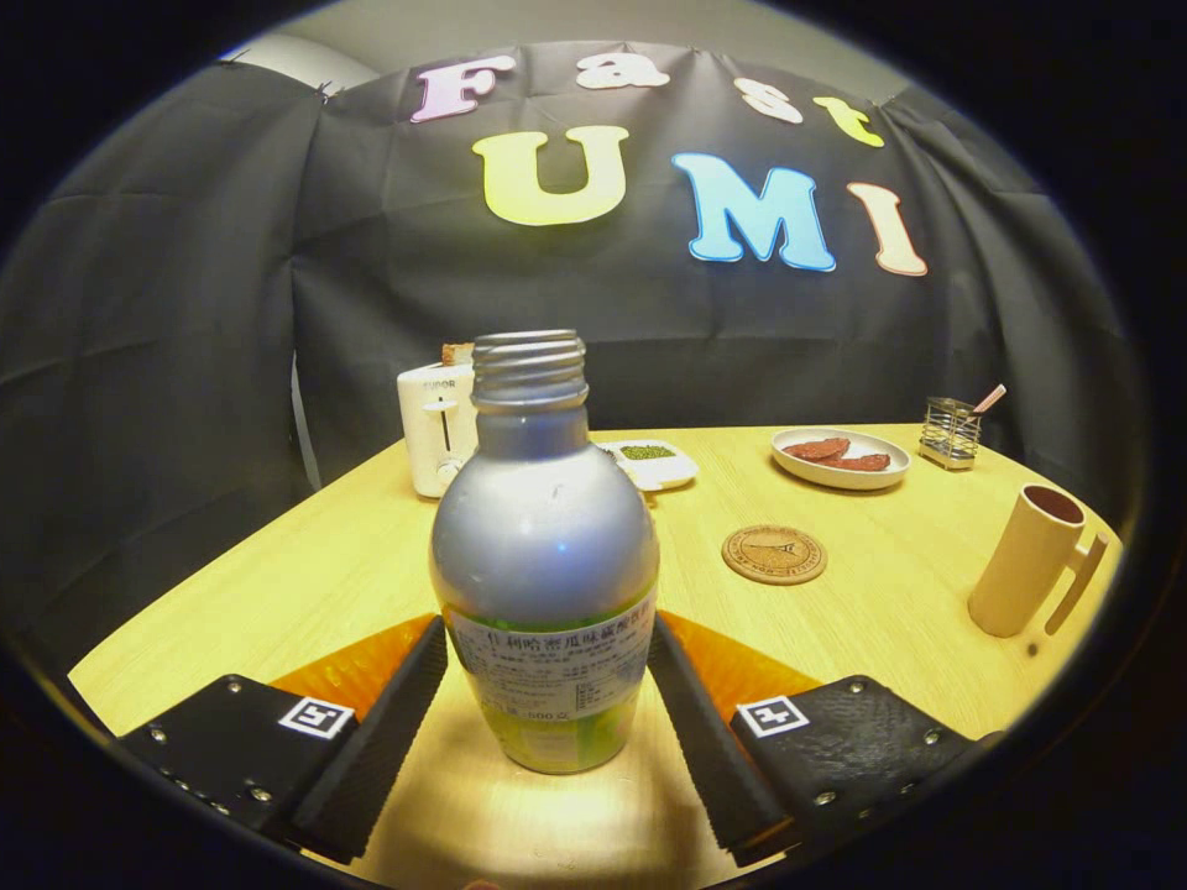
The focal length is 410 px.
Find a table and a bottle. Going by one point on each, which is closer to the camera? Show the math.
Table: pixel (302, 582), depth ≈ 29.1 cm
Bottle: pixel (544, 556), depth ≈ 9.1 cm
Comparison: 9.1 < 29.1
Closer to the camera: bottle
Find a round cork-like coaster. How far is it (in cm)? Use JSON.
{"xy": [773, 554], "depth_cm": 27.1}
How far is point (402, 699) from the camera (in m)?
0.093
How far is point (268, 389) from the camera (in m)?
0.664
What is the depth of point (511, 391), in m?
0.096
